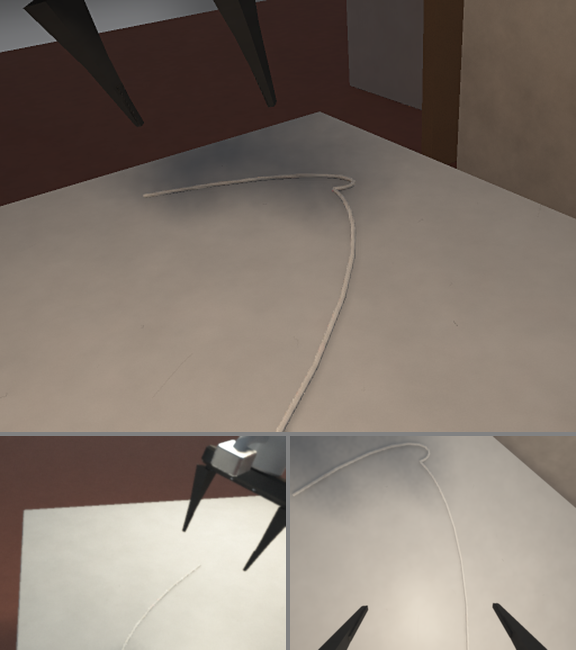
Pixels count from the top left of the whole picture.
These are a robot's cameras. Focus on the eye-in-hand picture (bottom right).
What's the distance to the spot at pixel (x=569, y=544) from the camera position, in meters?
Depth: 0.361 m.

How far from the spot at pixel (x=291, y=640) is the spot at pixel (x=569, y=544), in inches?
They're about 20.9 in apart.

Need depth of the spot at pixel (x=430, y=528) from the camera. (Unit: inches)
About 11.7 in from the camera.

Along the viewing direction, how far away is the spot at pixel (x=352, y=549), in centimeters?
Looks like 27.0 cm.

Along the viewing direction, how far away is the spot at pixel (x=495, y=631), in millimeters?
Close to 324 mm.

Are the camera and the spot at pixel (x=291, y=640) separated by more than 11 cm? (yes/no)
yes

